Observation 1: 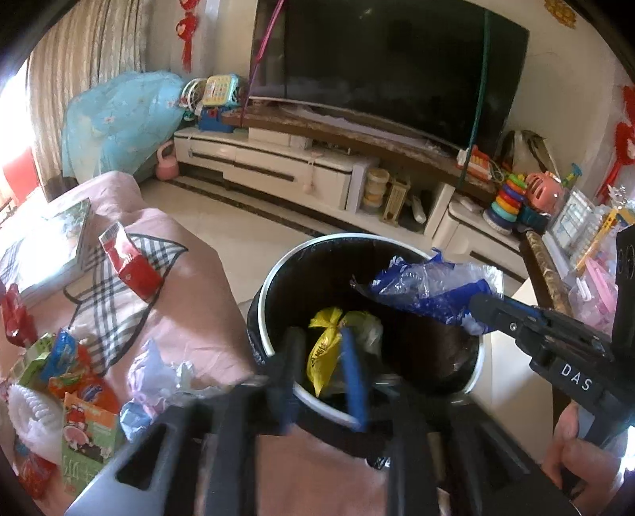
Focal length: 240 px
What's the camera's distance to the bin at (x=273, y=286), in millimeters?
207 mm

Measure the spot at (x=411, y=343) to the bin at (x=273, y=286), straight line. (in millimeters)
173 mm

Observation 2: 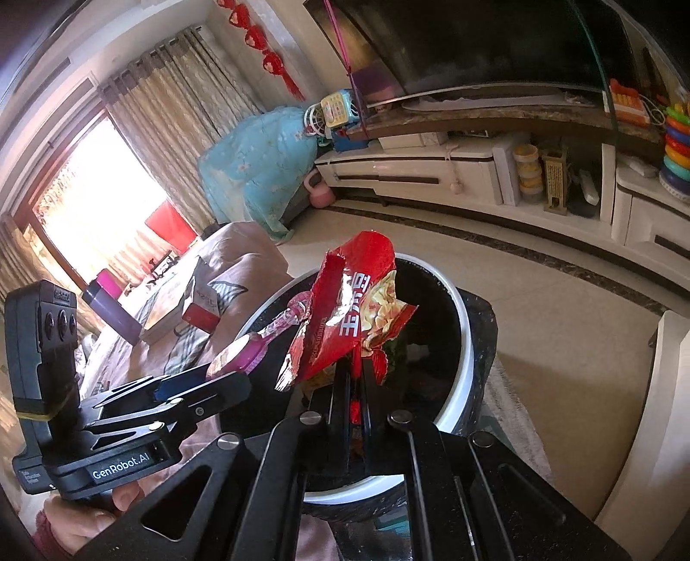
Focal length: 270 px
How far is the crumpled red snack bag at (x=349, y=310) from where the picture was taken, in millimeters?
99 mm

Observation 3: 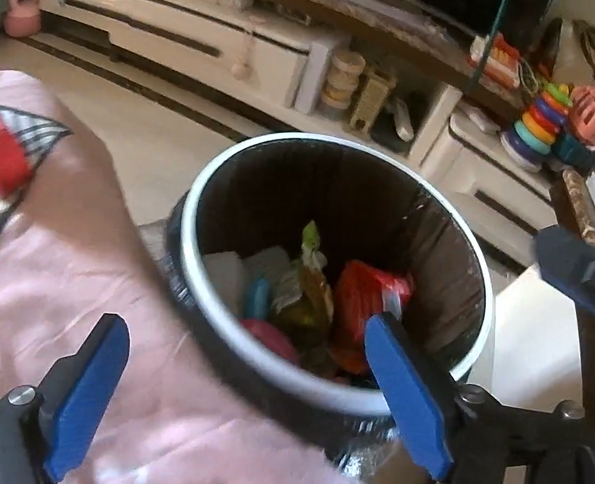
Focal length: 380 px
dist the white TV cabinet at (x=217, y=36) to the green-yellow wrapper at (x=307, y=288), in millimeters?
943 mm

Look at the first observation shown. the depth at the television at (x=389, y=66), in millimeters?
697 mm

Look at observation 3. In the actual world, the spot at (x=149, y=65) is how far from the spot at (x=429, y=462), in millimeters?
1317 mm

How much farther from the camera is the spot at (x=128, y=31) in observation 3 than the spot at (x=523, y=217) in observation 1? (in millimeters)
302 mm

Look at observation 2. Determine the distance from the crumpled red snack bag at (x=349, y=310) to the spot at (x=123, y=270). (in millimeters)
4030 mm

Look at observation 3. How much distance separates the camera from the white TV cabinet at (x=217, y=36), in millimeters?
934 mm

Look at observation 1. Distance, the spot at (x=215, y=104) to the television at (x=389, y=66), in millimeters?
923 mm

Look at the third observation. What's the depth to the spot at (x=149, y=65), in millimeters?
1104 mm

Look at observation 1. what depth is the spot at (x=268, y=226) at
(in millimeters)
1082 mm

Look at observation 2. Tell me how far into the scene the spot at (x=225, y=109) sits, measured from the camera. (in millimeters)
1802 mm

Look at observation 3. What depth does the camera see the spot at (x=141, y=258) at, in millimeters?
200 mm

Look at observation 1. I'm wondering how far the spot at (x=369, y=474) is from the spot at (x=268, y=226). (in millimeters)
1055 mm

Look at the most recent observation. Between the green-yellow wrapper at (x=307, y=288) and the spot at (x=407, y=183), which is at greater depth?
the spot at (x=407, y=183)

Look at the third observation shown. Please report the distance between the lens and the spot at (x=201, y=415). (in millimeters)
162 mm

